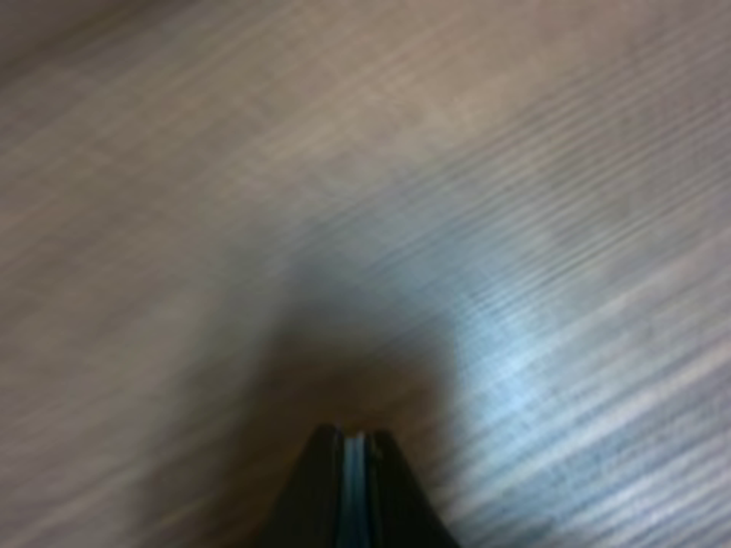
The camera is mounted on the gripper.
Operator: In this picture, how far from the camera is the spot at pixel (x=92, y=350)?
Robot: Approximately 5.1 in.
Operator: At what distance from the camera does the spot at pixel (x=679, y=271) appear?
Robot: Approximately 4.8 in.
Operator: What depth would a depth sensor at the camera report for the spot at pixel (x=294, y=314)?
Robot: Approximately 5.0 in.
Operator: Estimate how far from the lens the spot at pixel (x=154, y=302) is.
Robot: Approximately 5.1 in.
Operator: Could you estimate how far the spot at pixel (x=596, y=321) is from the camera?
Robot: Approximately 4.8 in.
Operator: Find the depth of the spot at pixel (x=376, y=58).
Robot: Approximately 5.5 in.
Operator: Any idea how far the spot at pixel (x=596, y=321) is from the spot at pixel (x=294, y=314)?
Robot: Approximately 2.9 in.
